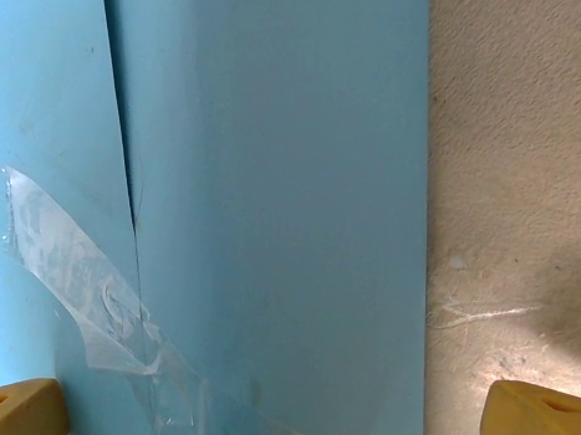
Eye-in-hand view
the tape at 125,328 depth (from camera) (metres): 0.083
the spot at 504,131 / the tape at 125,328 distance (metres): 0.083
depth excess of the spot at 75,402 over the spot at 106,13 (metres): 0.020
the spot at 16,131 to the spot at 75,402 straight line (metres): 0.053
